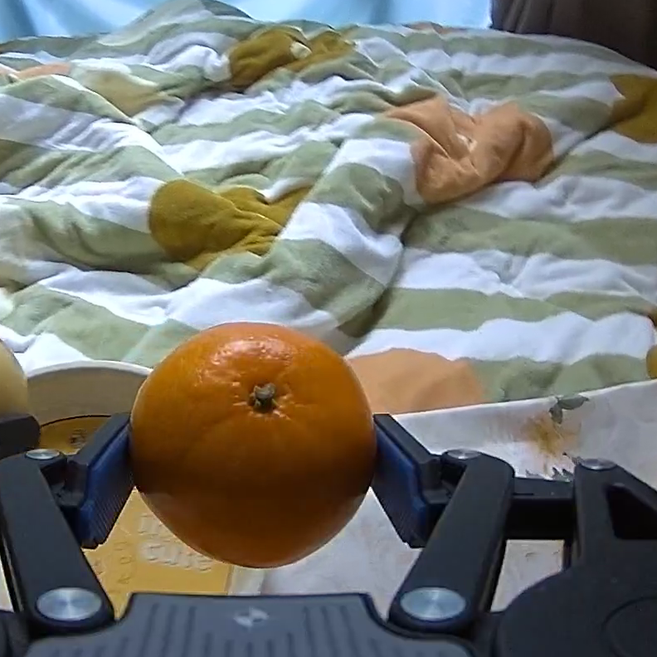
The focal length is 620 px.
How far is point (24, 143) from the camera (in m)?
0.867
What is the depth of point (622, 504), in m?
0.076
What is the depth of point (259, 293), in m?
0.556
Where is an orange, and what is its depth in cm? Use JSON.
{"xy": [253, 441], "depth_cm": 11.0}
